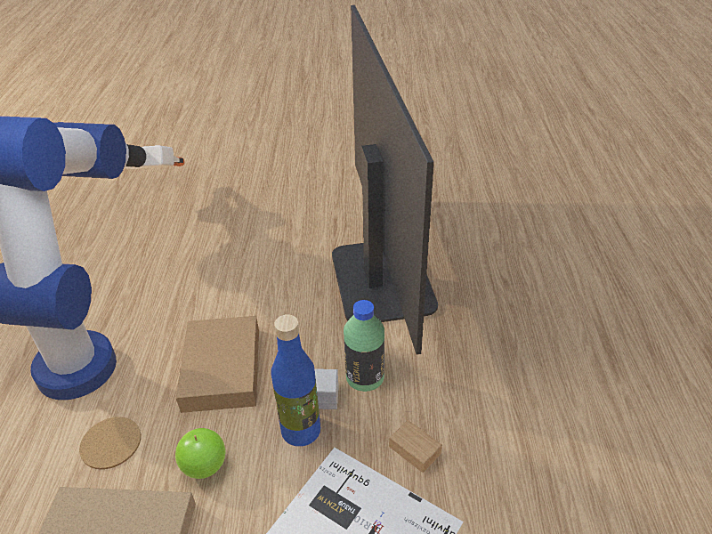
Which is the more distant of the box at pixel (x=219, y=365) and the point at (x=444, y=98)? Tell me briefly.
Answer: That's the point at (x=444, y=98).
Which is the more distant of the point at (x=113, y=525) and the bottle at pixel (x=364, y=348)? Tell me briefly.
Answer: That's the bottle at pixel (x=364, y=348).
Which is the more distant of the point at (x=420, y=529) and the point at (x=97, y=425)? Tell me briefly.
Answer: That's the point at (x=97, y=425).
What depth does the camera see the block at pixel (x=415, y=446) at? No need to be exact. Tell me briefly.
Answer: I'd say 903 mm.
What's the z-distance of the cube at pixel (x=327, y=388) from the camera? No need to be exact. Tell me briefly.
Answer: It's about 960 mm away.
What's the distance to the point at (x=96, y=387) from the camera position? No need to be exact. Tell me briefly.
Answer: About 1019 mm.
please estimate depth for the point at (x=86, y=148)
No need to be exact. Tell me briefly.
Answer: About 1043 mm from the camera.
